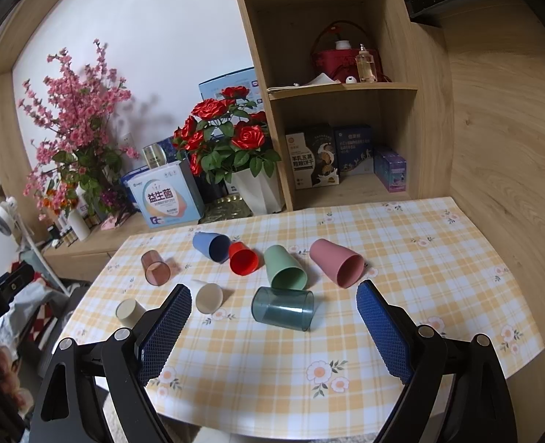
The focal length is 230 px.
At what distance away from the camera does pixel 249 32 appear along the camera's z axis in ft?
1.364

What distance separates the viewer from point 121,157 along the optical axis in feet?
3.396

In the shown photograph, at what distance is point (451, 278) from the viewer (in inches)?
13.69

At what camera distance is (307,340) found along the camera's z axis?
33.6 cm

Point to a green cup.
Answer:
(284,268)

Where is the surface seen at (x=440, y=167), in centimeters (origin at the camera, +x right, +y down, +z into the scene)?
(51.5, -16.9, 54.2)

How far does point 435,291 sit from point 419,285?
0.037 m

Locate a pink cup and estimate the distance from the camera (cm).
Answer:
(336, 263), 38.9 cm

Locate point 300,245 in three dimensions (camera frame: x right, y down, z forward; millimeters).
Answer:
(68, 58, 555)

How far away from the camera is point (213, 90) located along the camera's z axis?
0.761 m

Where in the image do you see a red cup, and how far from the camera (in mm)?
(242, 259), 510 mm

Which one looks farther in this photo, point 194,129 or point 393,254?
point 194,129

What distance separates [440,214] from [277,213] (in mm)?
521

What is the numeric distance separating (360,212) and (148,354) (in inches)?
24.94

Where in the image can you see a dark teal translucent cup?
(283, 308)

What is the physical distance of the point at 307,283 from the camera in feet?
1.461

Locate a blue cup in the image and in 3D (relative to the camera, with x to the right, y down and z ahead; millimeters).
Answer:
(211, 246), at (-150, 61, 547)

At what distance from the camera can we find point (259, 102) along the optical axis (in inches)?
30.39

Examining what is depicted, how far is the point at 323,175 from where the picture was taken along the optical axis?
83.1 centimetres

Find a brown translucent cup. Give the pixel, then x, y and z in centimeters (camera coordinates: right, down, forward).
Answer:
[155, 268], at (-29.2, 11.5, 50.5)

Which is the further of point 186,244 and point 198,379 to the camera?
point 186,244

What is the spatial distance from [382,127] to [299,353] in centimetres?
87.7

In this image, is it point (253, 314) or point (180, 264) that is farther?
point (180, 264)
